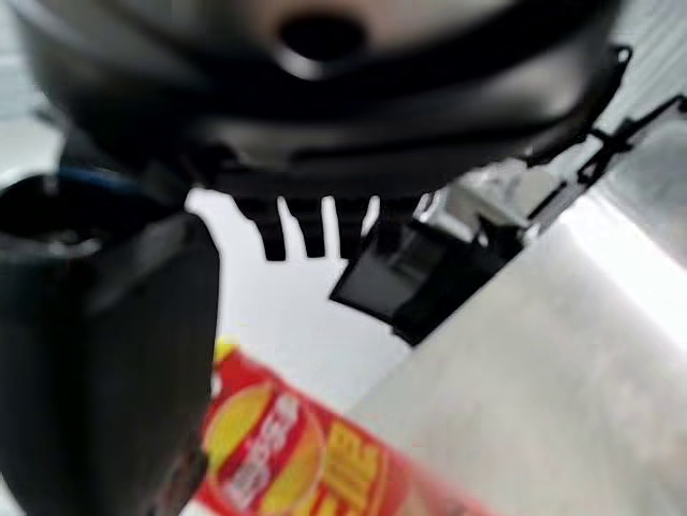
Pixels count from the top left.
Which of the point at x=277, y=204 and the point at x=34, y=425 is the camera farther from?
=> point at x=277, y=204
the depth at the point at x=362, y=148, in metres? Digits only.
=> 0.054
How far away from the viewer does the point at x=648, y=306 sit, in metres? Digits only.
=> 0.213
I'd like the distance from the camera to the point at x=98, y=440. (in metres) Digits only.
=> 0.056
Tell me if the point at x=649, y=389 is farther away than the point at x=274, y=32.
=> Yes.
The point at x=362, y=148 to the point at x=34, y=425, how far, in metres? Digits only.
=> 0.069
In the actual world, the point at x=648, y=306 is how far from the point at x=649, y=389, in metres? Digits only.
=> 0.061
